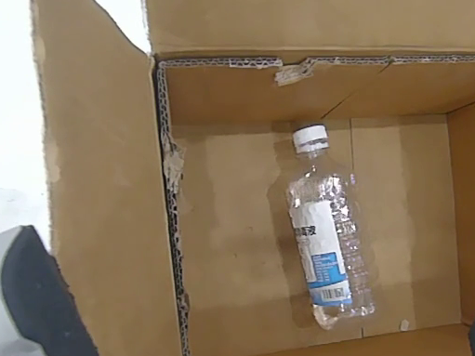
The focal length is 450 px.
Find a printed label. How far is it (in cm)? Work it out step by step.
Location: (314, 227)
Opposite edges: (308, 203), (333, 305)
Size in the image = √((333 - 308)² + (305 - 203)²) = 105 px
Physical size ≈ 9.1 cm
Depth = focal length · physical size / size in the image = 450 · 9.1 / 105 = 39.0 cm
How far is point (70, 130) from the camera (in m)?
0.15
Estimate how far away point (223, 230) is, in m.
0.42
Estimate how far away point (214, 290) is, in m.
0.41
